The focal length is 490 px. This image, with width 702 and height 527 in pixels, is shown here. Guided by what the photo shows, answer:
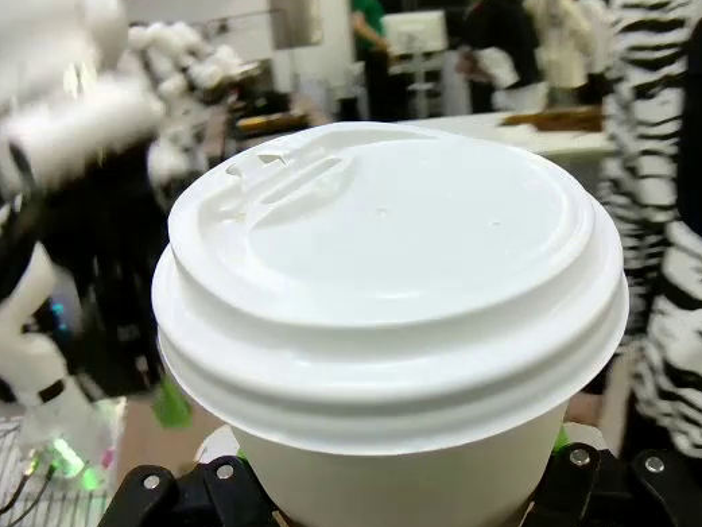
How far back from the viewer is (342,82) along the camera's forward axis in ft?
20.32

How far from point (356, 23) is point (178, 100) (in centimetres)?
202.0

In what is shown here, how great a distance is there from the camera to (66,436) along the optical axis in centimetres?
73.0

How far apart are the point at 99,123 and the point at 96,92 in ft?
0.08

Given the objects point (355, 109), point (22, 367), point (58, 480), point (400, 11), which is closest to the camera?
point (22, 367)

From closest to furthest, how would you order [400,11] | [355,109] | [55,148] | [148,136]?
1. [55,148]
2. [148,136]
3. [355,109]
4. [400,11]

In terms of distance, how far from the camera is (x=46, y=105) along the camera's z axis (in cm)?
20.5

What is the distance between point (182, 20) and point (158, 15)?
1.071ft

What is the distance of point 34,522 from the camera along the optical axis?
65.4 centimetres

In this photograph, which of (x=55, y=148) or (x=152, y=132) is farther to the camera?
(x=152, y=132)

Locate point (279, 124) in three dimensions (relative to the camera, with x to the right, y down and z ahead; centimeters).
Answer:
(-31.8, -60.9, 209.0)

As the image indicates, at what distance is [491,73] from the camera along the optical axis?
109.39 inches

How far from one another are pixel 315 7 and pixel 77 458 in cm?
617.0

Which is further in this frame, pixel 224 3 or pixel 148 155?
pixel 224 3

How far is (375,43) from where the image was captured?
3.96 meters

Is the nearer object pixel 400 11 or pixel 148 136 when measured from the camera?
pixel 148 136

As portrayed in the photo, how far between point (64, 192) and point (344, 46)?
6441 mm

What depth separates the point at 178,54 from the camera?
2232mm

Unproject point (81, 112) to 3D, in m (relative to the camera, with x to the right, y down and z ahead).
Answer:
(-0.128, -0.071, 0.200)

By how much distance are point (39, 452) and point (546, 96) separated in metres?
3.34

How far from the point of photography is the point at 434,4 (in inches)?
232.00

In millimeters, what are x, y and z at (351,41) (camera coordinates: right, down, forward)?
(-25, -2915, 5999)

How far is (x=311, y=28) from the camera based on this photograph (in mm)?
5839
